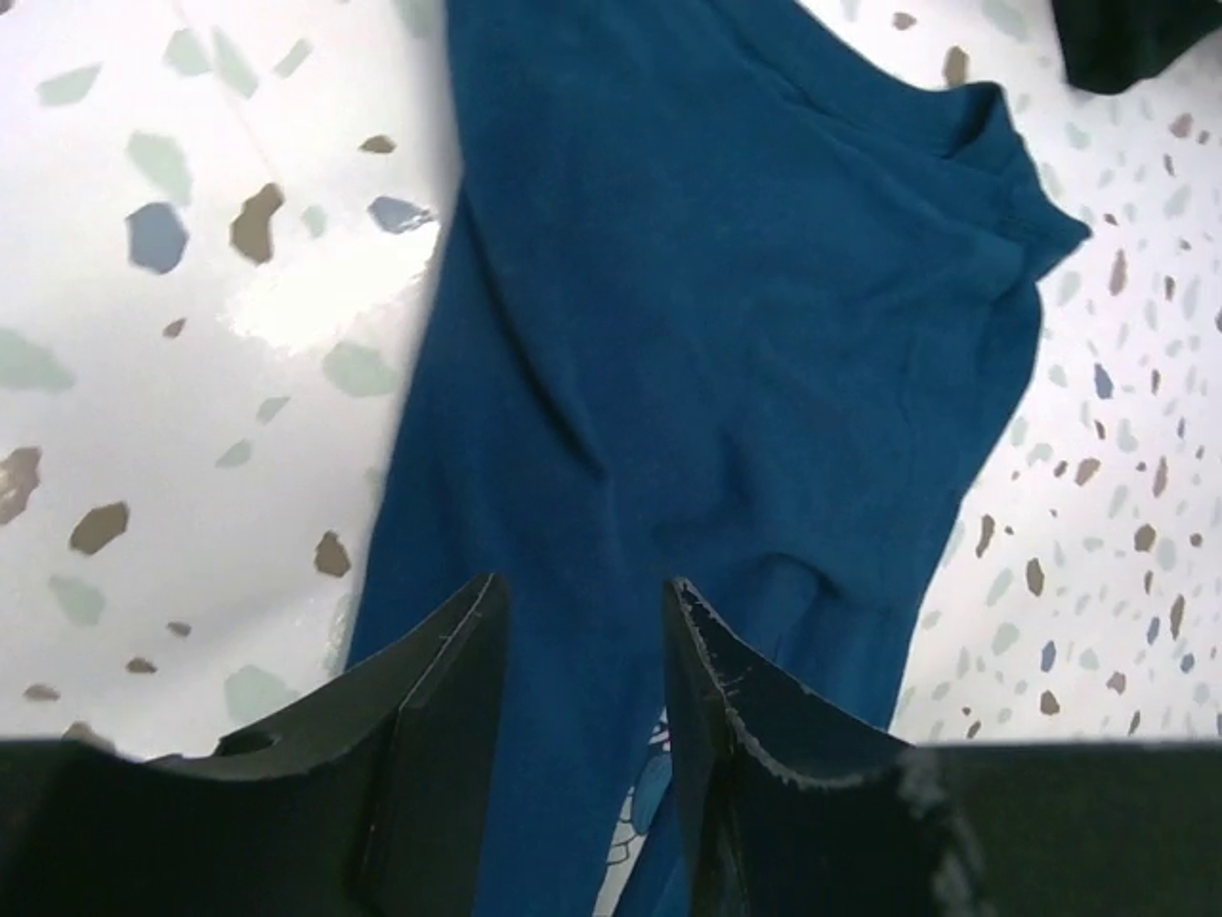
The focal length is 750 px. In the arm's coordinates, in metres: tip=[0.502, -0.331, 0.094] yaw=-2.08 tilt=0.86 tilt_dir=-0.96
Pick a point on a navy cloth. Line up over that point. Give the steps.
Navy cloth: at (728, 352)
Where the gripper would land: (478, 531)
Gap right in the picture ≈ 0.084 m
Gap up in the picture ≈ 0.053 m
Picture right, in the arm's axes = (cos(yaw), sin(yaw)) = (cos(-2.08), sin(-2.08)) = (-0.487, -0.873)
Picture up, in the arm's axes = (-sin(yaw), cos(yaw)) = (0.873, -0.487)
Move = gap right * picture right + gap up * picture up = 0.084 * (-0.487, -0.873) + 0.053 * (0.873, -0.487) = (0.005, -0.099) m
New position = tip + move = (0.502, -0.331) + (0.005, -0.099) = (0.507, -0.430) m
Length of the move = sqrt(0.005^2 + (-0.099)^2) = 0.099 m
Already lined up (within 0.02 m)? 0.099 >= 0.02, so no
